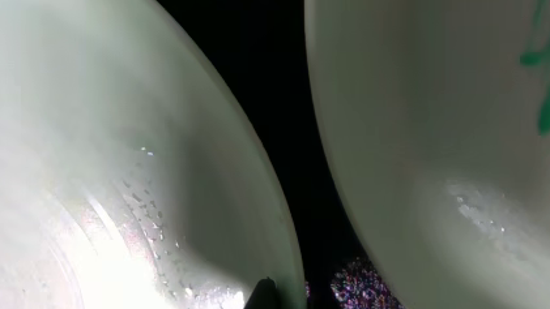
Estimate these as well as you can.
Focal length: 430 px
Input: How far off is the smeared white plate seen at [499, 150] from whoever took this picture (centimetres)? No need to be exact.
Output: 9
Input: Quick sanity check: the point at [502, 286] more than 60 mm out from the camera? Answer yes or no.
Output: yes
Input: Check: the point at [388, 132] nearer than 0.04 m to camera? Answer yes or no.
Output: no
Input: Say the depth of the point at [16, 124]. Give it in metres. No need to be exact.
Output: 0.09
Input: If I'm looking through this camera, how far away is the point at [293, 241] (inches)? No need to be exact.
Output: 3
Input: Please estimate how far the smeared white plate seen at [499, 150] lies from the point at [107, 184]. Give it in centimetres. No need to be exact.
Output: 8
